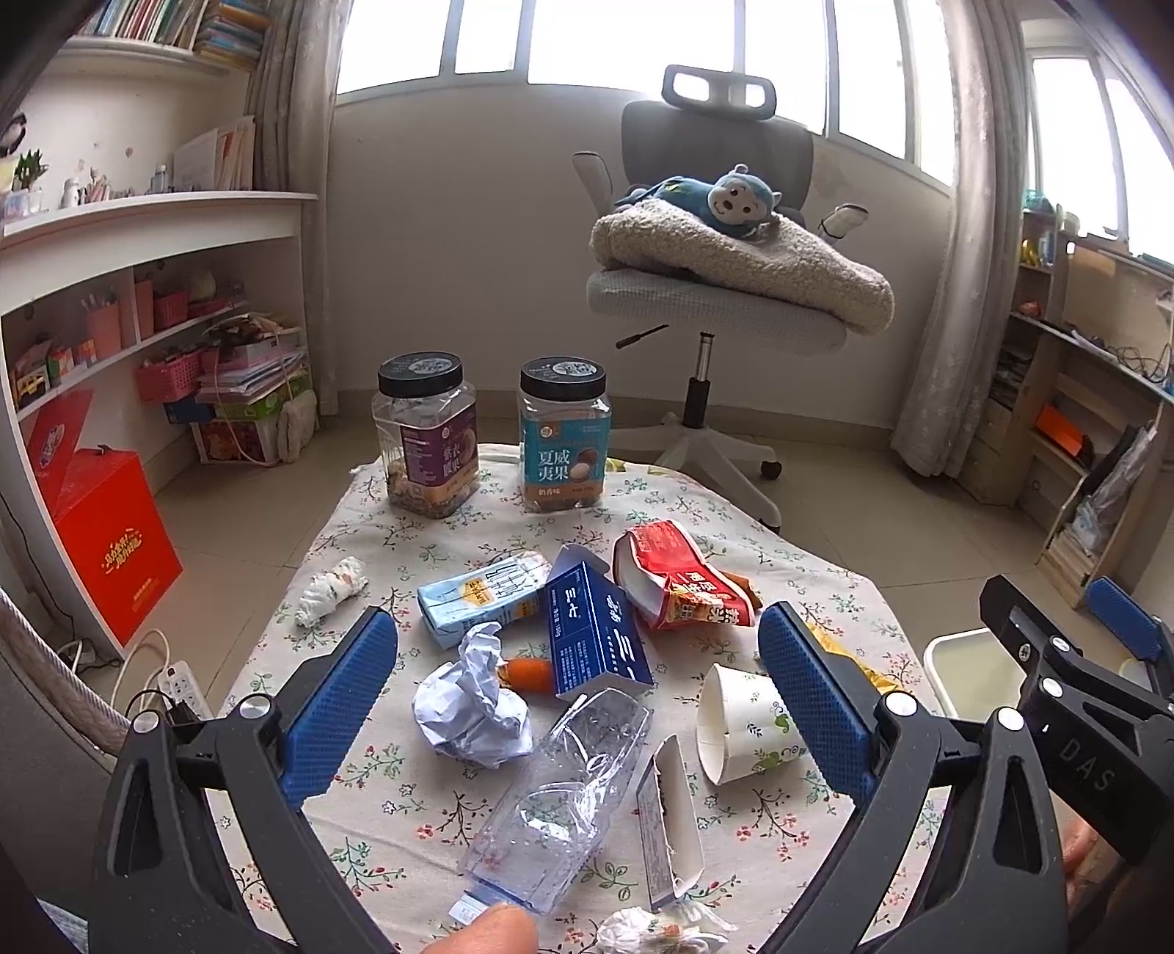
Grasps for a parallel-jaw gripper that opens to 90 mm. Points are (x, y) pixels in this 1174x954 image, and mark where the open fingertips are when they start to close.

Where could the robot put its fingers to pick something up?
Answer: [[313, 578], [361, 609]]

